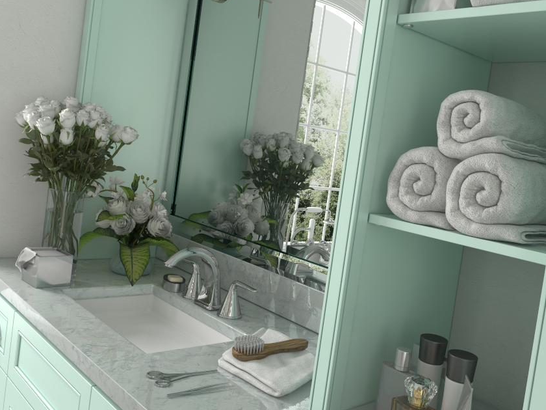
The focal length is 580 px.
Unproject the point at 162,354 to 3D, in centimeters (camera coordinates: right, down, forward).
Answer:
(-28, 38, 150)

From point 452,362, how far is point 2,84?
6.07ft

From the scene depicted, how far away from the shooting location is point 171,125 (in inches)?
101

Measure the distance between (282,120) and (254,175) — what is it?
24cm

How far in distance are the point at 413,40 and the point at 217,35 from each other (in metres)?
1.30

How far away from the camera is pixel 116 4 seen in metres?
2.30

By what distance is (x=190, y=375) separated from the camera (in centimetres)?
139

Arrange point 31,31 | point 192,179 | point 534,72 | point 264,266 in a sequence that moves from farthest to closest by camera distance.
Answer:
1. point 192,179
2. point 31,31
3. point 264,266
4. point 534,72

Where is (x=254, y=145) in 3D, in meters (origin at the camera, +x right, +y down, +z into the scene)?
(-0.07, -0.22, 2.13)

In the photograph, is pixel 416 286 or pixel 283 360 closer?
pixel 416 286

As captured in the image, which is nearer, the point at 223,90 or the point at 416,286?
the point at 416,286

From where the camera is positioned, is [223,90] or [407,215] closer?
[407,215]

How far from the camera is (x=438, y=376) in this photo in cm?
121

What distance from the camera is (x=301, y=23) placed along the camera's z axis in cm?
196

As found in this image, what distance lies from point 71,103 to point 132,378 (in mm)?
1125

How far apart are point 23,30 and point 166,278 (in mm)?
1072

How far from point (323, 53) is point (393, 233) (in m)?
0.83

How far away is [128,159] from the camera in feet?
8.05

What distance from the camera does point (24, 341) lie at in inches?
70.8

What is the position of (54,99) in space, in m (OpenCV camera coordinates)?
(-0.86, -0.42, 2.27)

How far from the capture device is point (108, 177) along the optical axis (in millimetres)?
2410

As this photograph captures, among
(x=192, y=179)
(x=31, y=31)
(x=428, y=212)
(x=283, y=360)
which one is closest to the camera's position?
(x=428, y=212)

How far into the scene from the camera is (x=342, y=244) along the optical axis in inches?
47.1
